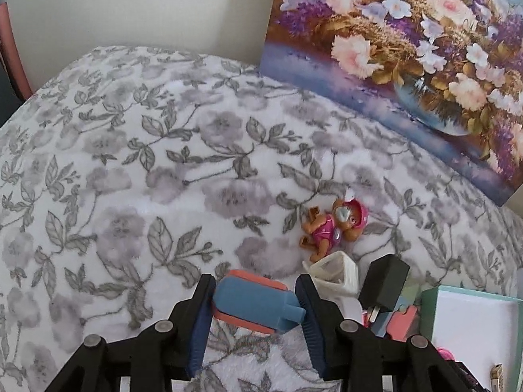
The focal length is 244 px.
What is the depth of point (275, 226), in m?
0.26
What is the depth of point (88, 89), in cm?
34.7
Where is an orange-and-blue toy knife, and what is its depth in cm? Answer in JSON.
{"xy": [254, 305], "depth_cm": 9.1}
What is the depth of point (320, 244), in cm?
23.4
